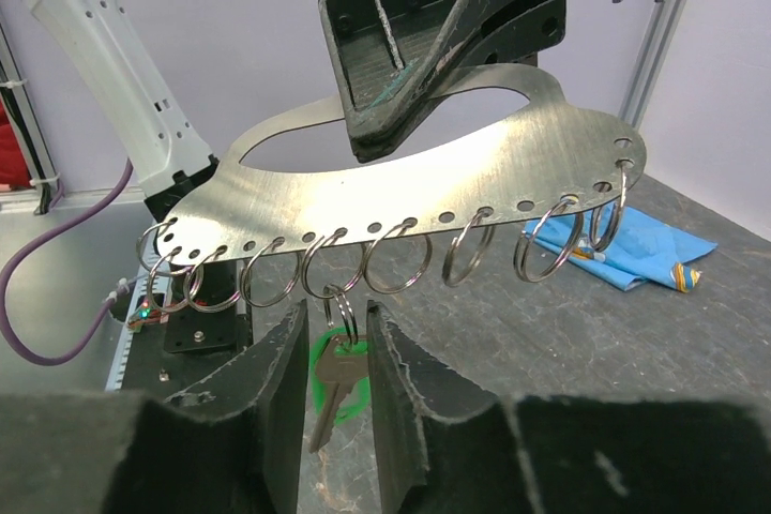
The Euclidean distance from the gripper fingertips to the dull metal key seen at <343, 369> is 2 cm.
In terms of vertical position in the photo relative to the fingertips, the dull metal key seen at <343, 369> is further down.
